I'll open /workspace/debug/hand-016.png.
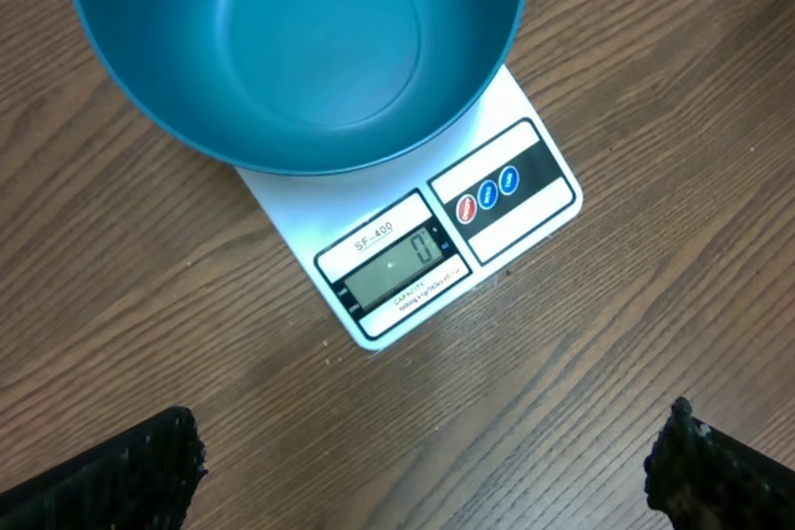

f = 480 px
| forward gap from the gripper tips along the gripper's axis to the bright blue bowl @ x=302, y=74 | 182mm |
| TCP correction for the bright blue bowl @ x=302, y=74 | left 66mm / up 54mm |
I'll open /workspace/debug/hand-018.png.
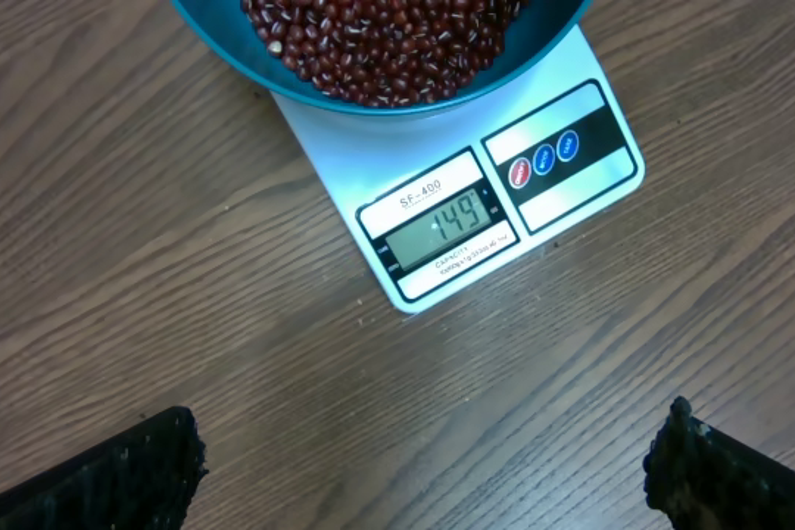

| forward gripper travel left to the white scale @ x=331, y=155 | 165mm |
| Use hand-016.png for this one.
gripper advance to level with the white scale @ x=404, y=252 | 163mm |
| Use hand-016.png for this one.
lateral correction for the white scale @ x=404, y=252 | left |
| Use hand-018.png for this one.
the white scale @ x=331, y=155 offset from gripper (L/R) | left 51mm |
